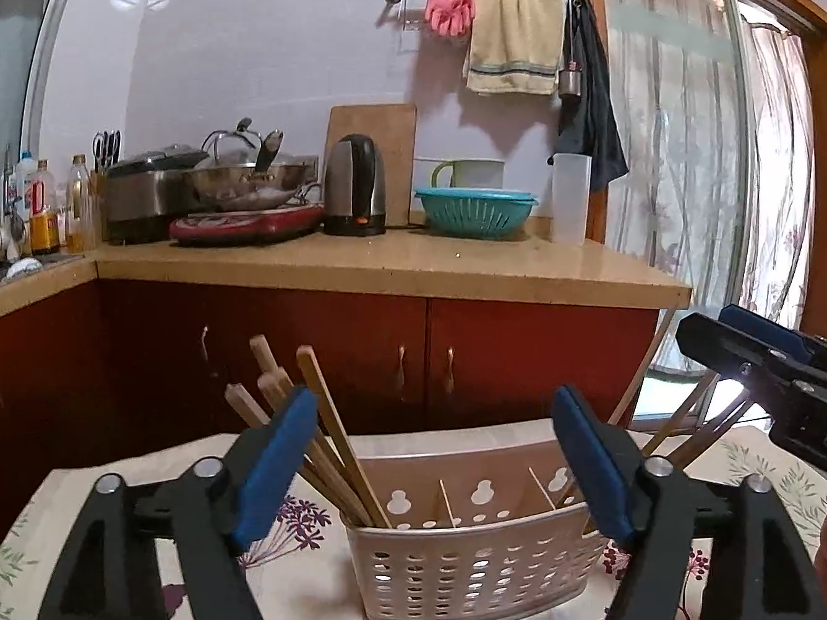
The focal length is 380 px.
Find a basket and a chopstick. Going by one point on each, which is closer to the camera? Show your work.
Basket: at (454, 210), depth ≈ 81.8 cm
Chopstick: at (306, 355), depth ≈ 12.2 cm
Compare the depths: 12.2 < 81.8
Answer: chopstick
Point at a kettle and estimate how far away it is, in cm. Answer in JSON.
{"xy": [354, 168], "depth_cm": 77.5}
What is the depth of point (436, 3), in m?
0.796
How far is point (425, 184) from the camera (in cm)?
102.6
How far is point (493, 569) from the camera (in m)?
0.181
